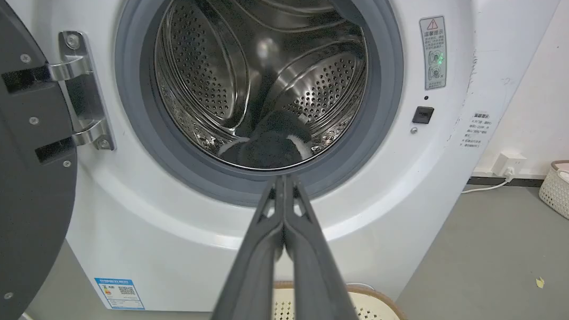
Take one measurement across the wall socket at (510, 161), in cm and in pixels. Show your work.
Real span ≈ 10.2 cm
Edge pixels: (503, 176), (514, 153)
Apparent span = √((514 − 503)² + (176 − 153)²) = 25 px
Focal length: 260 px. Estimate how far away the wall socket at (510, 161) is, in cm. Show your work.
Depth = focal length × real span / apparent span = 260 × 10.2 / 25 = 106.1 cm
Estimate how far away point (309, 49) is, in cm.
63.9
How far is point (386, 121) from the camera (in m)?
0.333
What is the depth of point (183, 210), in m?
0.400
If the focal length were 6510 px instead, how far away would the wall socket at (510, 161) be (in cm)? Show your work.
Depth = focal length × real span / apparent span = 6510 × 10.2 / 25 = 2656.1 cm
